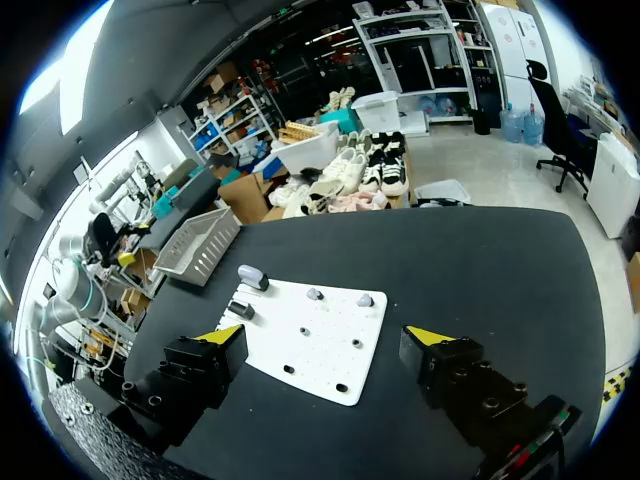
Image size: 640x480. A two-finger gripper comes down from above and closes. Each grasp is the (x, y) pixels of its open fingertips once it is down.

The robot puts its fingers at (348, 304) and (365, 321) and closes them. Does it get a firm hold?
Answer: No

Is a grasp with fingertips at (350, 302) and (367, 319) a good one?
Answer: No

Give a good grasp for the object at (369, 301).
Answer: [[357, 296], [375, 312]]

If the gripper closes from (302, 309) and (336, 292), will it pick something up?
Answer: Yes

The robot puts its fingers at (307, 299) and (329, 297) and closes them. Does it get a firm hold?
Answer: Yes

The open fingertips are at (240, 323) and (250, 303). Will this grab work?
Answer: Yes

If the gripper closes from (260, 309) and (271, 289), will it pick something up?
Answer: No

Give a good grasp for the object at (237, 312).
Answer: [[238, 329], [249, 297]]

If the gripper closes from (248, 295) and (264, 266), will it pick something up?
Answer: Yes

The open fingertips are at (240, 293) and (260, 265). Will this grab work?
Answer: Yes

